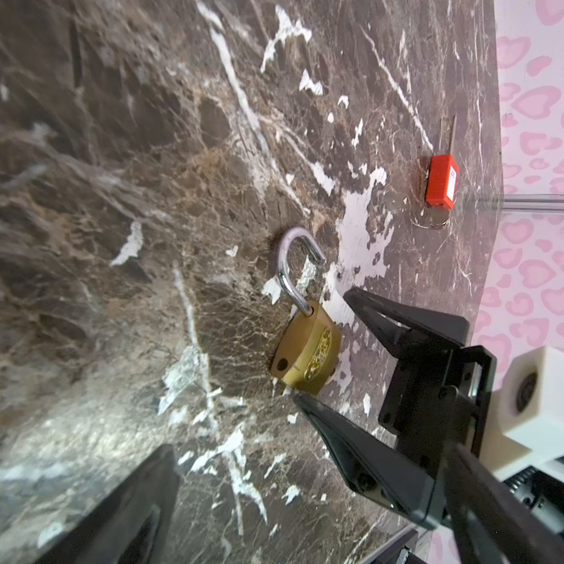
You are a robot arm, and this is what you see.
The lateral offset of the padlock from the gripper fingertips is 0.1 cm to the right.
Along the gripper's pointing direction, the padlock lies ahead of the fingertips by 8.1 cm.
